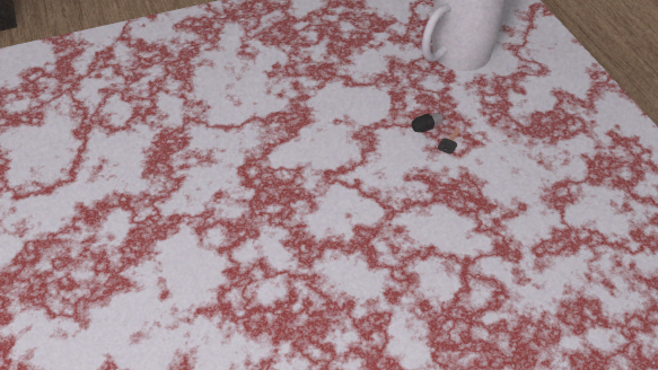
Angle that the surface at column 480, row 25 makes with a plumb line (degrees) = 1
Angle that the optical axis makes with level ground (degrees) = 50
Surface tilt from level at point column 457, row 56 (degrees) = 85
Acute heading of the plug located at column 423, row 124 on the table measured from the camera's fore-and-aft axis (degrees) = 68
